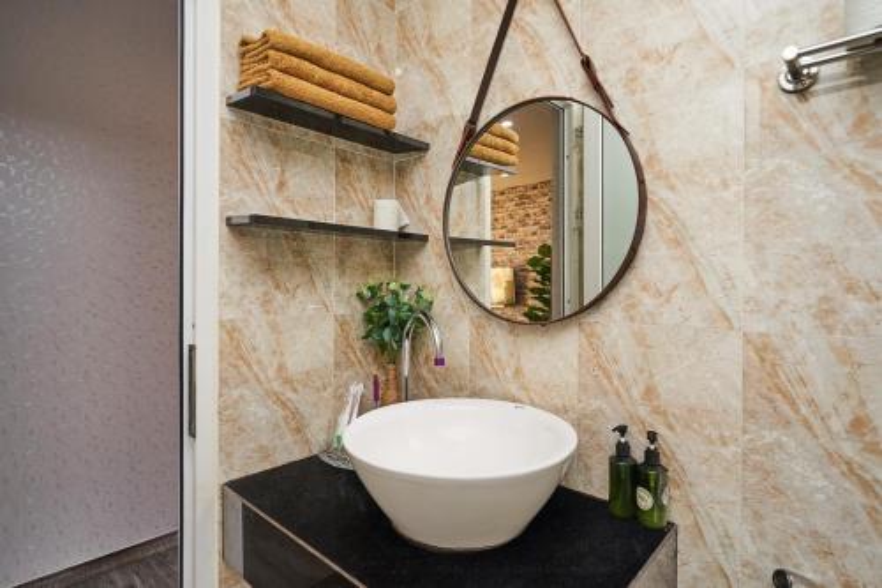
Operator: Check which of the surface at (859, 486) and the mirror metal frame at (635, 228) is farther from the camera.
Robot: The mirror metal frame at (635, 228) is more distant.
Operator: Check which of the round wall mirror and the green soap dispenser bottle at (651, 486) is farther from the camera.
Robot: The round wall mirror is more distant.
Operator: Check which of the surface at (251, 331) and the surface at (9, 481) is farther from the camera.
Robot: The surface at (9, 481) is more distant.
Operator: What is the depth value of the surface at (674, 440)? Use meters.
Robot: 1.049 m.
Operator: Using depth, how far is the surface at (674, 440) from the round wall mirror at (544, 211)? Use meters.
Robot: About 0.547 m apart.
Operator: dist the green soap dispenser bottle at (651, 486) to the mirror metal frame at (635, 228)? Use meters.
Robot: 0.493 m
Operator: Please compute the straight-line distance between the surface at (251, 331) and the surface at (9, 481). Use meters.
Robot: The distance is about 1.188 m.
